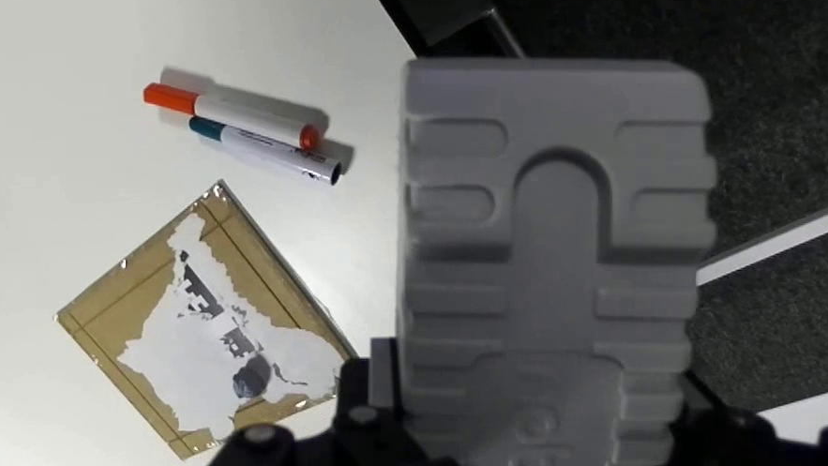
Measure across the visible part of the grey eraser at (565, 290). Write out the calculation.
True size: about 5.6 cm
Endpoints: (398, 287), (697, 293)
Apparent size = sqrt((697 - 398)^2 + (293 - 287)^2) = 299 px
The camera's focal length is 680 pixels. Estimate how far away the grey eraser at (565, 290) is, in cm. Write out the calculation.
Distance = focal length * true size / apparent size = 680 * 5.6 / 299 = 12.7 cm
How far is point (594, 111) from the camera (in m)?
0.121
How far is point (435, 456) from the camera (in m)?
0.142
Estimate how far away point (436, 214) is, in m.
0.125
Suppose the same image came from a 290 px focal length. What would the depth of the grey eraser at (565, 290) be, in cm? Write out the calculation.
Distance = focal length * true size / apparent size = 290 * 5.6 / 299 = 5.4 cm
